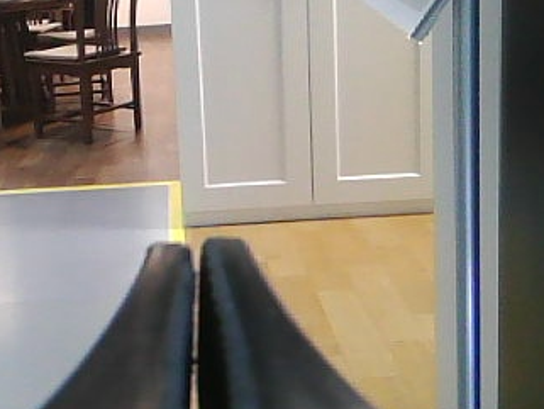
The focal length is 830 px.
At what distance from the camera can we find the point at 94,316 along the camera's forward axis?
221.8 centimetres

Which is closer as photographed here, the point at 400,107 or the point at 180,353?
the point at 180,353

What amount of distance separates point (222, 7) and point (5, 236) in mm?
1063

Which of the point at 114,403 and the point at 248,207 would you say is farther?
the point at 248,207

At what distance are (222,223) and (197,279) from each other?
8.562 feet

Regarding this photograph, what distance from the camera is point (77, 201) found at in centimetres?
299.5

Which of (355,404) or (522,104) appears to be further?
(522,104)

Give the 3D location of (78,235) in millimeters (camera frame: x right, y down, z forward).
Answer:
(-634, 103, 2739)

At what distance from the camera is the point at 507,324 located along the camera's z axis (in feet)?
3.943

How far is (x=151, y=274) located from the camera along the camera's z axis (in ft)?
0.360

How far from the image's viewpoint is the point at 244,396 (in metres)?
0.083

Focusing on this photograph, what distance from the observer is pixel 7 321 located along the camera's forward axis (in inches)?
88.29

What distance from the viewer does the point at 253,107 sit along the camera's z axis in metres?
2.616

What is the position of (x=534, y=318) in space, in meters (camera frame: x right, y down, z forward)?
(0.323, 0.137, 1.114)

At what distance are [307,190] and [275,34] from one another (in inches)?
20.19

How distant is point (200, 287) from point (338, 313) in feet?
6.810

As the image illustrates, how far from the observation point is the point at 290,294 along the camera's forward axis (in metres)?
2.265
